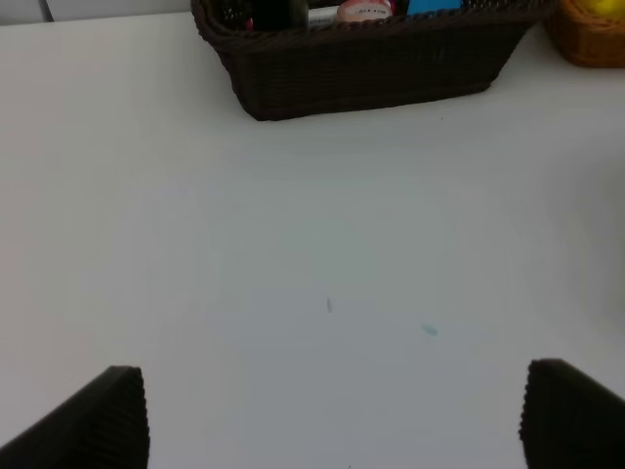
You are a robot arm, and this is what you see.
How far is the dark brown basket at pixel (371, 68) displaced sideways from the gripper fingers?
[1] left by 4.3 cm
[2] right by 4.3 cm
2
How big a vertical shift, in the gripper's frame, aims the gripper at the dark brown basket at pixel (371, 68)?
up by 1.3 cm
